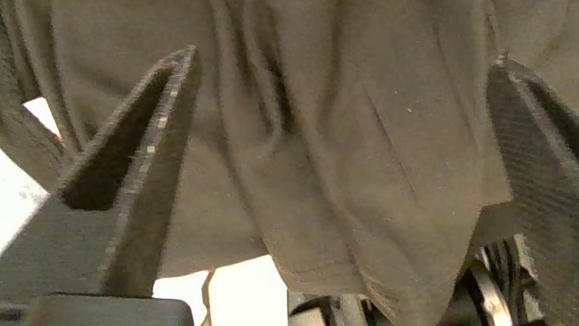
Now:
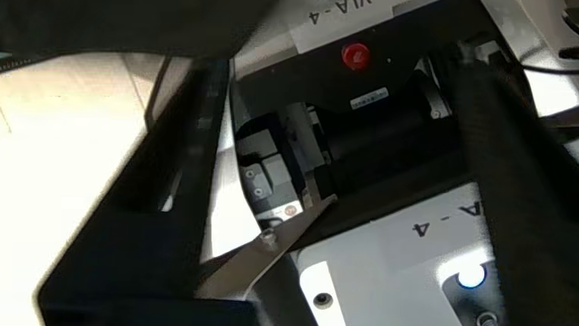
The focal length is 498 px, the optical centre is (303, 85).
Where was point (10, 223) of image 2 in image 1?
out of view
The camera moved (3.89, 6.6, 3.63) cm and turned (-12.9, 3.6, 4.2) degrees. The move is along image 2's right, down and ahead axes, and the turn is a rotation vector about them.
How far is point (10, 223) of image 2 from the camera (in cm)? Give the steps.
Same point in image 1: out of view, so can't triangulate
Estimated depth ≈ 88.6 cm
